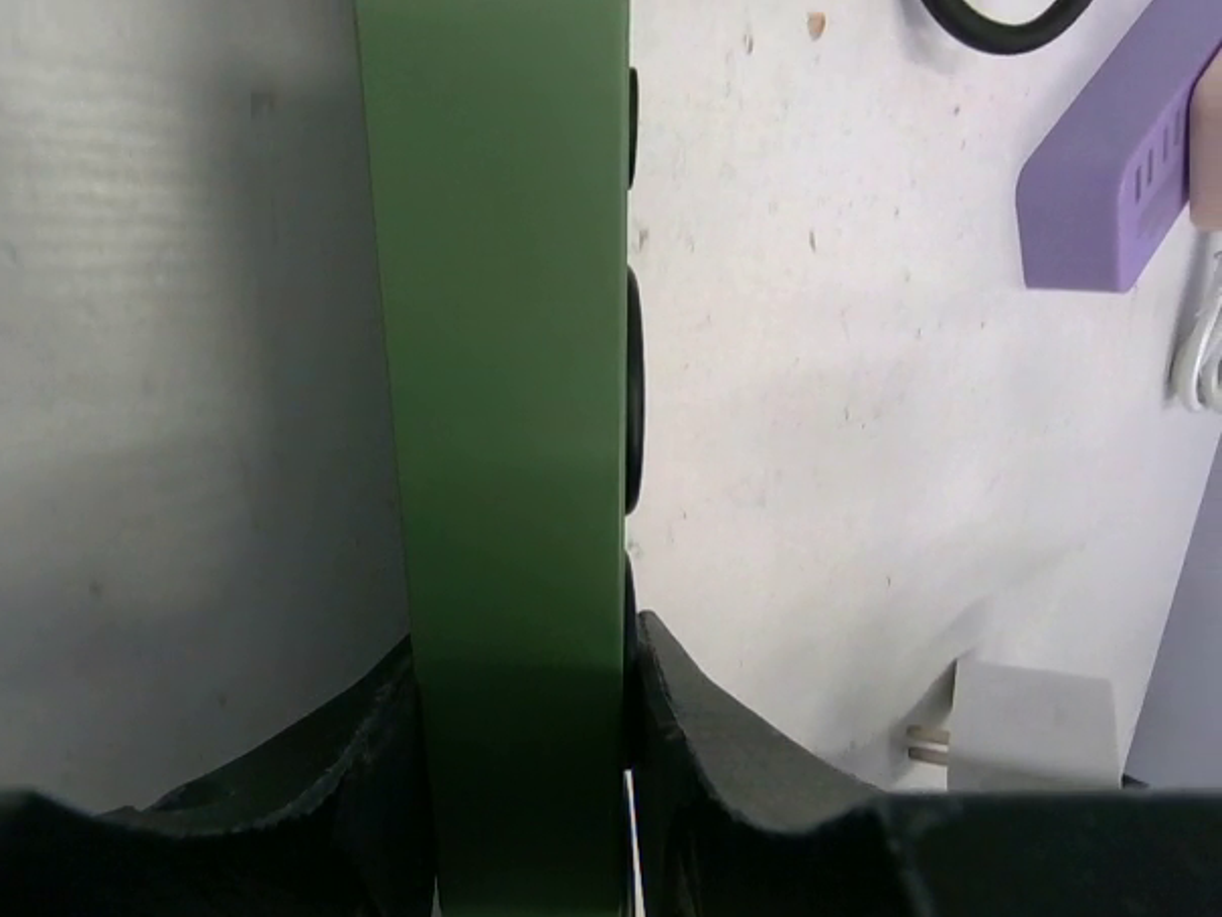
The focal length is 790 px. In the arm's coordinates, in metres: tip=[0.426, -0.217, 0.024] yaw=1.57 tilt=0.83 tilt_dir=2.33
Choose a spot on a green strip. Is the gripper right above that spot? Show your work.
Green strip: pixel (496, 96)
Spot straight below the gripper: (502, 593)
Error right in the picture ≈ -0.031 m
Error up in the picture ≈ 0.082 m
Picture right, in the arm's axes = (cos(yaw), sin(yaw)) = (cos(1.57), sin(1.57)) = (0.001, 1.000)
Picture up, in the arm's axes = (-sin(yaw), cos(yaw)) = (-1.000, 0.001)
Move = error right · picture right + error up · picture up = -0.031 · (0.001, 1.000) + 0.082 · (-1.000, 0.001) = (-0.082, -0.031) m
Target = tip + move = (0.426, -0.217) + (-0.082, -0.031) = (0.344, -0.248) m
Length of the move = √((-0.082)² + (-0.031)²) = 0.088 m
Lined up (within 0.02 m)? 0.088 ≥ 0.02, so no
